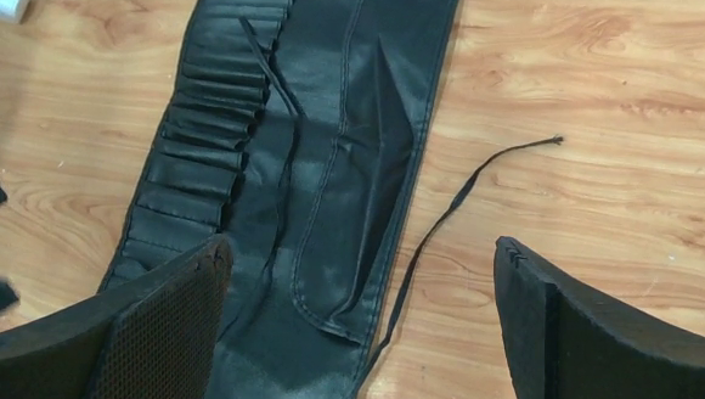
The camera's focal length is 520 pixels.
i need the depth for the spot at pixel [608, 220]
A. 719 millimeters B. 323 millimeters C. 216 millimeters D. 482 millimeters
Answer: B. 323 millimeters
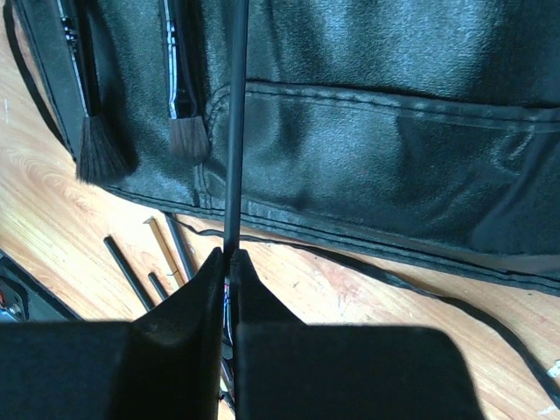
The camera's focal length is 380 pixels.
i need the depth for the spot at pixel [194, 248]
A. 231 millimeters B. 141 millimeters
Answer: A. 231 millimeters
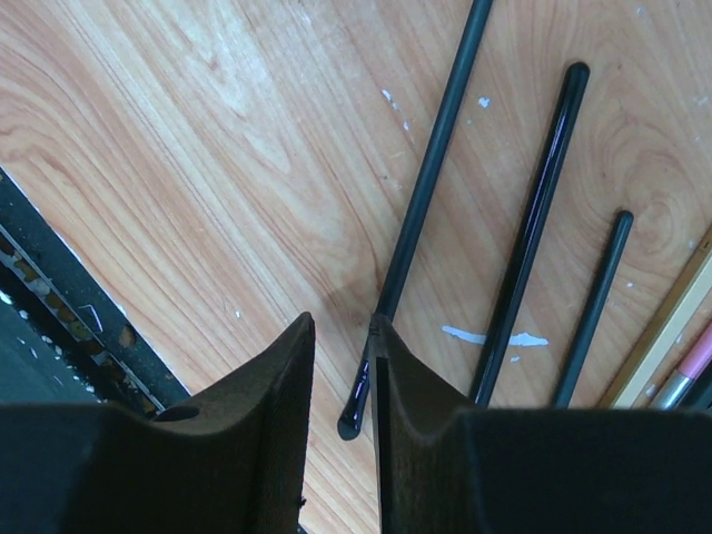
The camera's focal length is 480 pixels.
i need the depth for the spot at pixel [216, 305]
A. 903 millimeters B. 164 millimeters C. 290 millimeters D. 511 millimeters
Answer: B. 164 millimeters
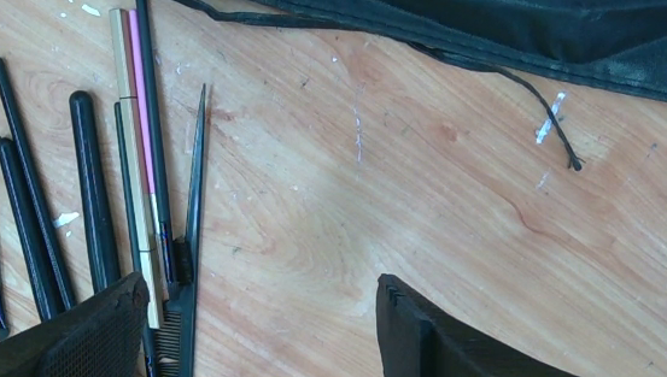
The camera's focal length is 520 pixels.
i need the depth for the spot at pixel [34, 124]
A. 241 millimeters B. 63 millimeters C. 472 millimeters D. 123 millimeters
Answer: A. 241 millimeters
